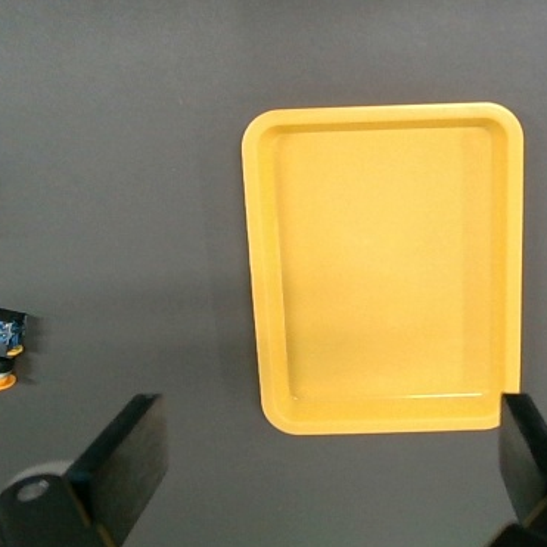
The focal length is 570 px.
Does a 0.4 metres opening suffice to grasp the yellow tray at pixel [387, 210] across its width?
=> Yes
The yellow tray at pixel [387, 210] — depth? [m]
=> 0.572 metres
